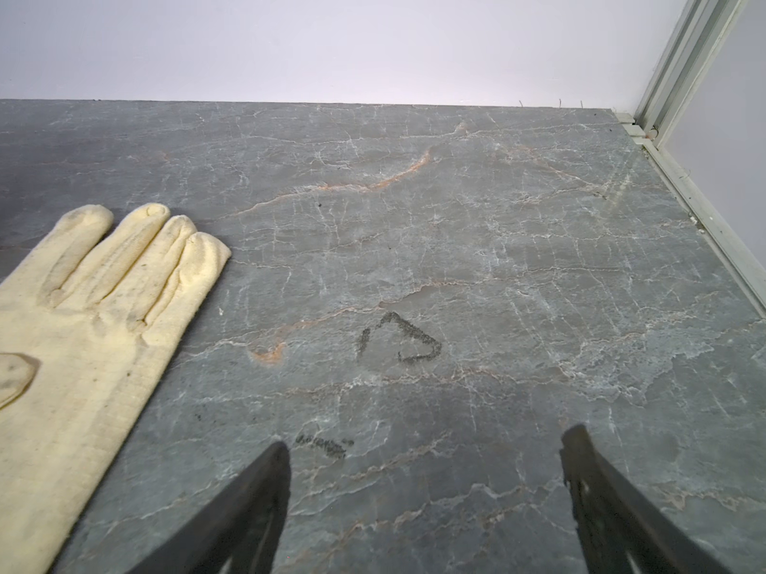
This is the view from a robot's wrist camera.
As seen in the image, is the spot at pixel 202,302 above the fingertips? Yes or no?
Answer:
Yes.
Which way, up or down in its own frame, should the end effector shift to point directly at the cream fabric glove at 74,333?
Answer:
Down.
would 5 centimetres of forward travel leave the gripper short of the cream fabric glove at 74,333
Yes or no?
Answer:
Yes.
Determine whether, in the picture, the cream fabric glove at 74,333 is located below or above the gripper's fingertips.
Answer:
Above.
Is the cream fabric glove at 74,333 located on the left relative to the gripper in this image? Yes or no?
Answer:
Yes.
